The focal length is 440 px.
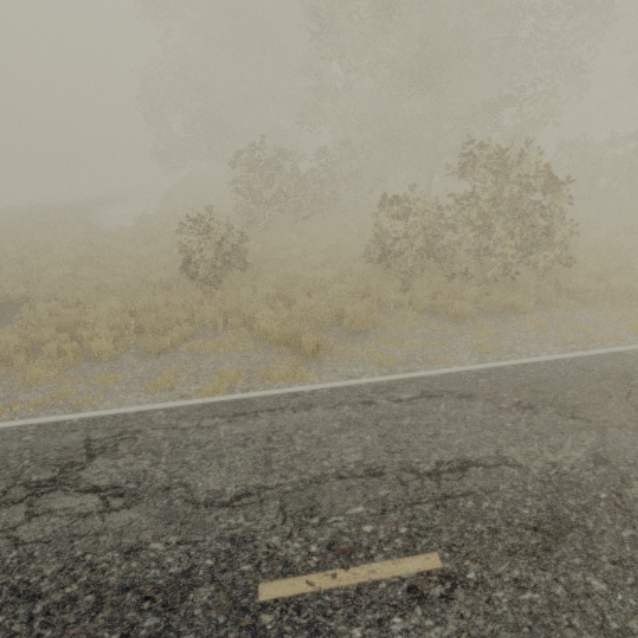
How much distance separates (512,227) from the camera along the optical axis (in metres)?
11.1

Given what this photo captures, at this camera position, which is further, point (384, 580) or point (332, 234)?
point (332, 234)

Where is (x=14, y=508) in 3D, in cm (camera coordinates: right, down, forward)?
(-354, 222, 518)

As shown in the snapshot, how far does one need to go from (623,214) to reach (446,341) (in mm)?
12946

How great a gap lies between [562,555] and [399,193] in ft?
30.9

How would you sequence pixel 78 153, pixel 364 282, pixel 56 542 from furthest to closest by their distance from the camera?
pixel 78 153, pixel 364 282, pixel 56 542

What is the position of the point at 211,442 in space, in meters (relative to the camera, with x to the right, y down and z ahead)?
(-1.47, 1.73, 6.11)

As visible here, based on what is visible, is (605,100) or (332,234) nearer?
(332,234)

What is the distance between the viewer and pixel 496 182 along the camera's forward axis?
33.5 ft

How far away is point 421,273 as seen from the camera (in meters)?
11.6

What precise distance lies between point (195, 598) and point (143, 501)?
155 centimetres

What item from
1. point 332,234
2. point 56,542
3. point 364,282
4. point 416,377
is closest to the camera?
point 56,542

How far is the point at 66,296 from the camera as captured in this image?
12463 mm

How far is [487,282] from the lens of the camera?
11.7 meters

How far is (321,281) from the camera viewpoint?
40.2ft

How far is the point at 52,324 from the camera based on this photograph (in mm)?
10576

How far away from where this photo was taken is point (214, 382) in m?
7.72

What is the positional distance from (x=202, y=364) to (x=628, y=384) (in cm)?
743

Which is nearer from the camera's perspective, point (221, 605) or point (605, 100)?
point (221, 605)

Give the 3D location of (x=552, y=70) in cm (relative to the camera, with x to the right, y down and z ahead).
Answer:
(898, -945, 1749)

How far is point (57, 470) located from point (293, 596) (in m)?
3.72

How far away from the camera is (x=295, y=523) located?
15.3ft

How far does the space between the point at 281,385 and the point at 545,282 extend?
770 cm
